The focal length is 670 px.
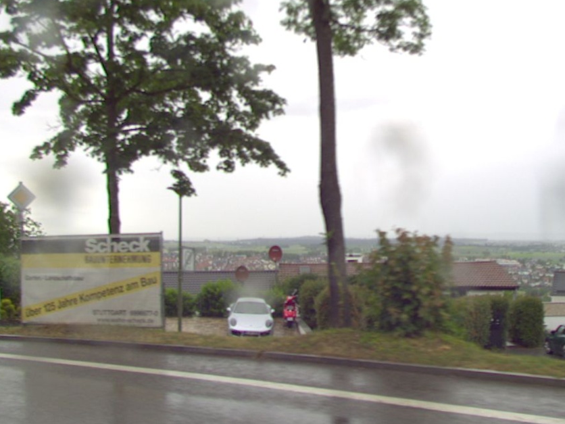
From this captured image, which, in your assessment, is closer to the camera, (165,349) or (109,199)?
(165,349)

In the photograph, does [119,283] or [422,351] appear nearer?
[422,351]

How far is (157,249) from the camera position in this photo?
42.8 ft

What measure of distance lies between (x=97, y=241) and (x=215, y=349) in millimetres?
4716

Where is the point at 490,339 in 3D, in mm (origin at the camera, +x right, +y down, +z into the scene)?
(2632, 1573, 8333)

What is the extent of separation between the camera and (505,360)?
7436 millimetres

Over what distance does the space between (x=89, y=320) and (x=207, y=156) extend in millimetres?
5255

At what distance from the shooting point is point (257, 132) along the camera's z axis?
49.5ft

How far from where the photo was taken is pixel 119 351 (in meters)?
10.7

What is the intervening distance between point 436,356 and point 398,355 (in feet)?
1.94

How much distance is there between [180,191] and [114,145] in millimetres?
1956

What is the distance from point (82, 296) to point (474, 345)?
327 inches

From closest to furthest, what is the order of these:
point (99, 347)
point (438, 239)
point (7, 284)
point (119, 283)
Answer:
point (438, 239), point (99, 347), point (119, 283), point (7, 284)

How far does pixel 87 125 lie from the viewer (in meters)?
15.5

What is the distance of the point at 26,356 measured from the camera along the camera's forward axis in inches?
415

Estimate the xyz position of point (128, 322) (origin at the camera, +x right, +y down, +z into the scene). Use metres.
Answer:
(-3.00, 2.11, 13.24)

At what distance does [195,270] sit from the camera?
18.3 m

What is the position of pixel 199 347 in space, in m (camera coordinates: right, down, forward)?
(-1.25, 2.00, 10.25)

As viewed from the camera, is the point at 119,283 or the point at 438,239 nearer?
the point at 438,239

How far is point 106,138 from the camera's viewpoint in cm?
1401

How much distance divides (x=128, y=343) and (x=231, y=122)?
5.40 metres

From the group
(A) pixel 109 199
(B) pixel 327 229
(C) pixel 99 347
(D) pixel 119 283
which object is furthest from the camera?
(A) pixel 109 199

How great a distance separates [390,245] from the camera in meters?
10.3
